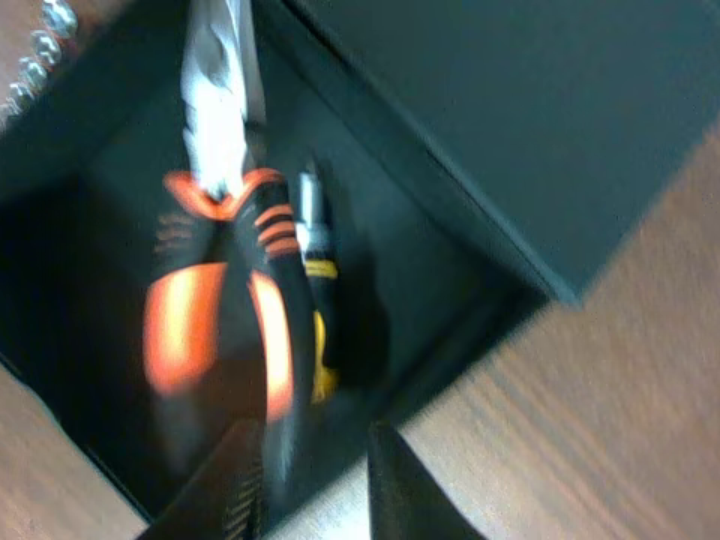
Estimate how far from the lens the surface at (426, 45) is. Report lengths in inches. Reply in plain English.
The estimated depth of the surface at (426, 45) from the camera is 7.4 inches.
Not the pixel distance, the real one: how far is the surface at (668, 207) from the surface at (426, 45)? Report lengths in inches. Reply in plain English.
The real-world distance between the surface at (668, 207) and the surface at (426, 45) is approximately 6.5 inches.
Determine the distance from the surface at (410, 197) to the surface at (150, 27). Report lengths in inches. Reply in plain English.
The distance of the surface at (410, 197) from the surface at (150, 27) is about 5.7 inches.
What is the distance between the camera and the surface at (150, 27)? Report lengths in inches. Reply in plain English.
In this image, the depth of the surface at (150, 27) is roughly 7.6 inches.
